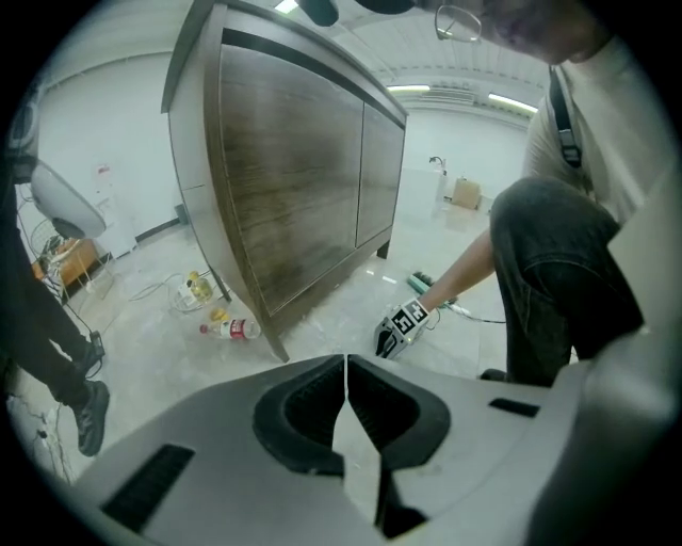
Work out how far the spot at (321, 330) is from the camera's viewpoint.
54.4 centimetres.
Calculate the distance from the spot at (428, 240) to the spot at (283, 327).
130.5 centimetres.
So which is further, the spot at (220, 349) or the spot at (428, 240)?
The spot at (428, 240).
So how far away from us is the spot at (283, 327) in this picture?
37.8 centimetres.
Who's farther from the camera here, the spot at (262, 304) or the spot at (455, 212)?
The spot at (455, 212).
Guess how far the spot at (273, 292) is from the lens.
31.1 centimetres.
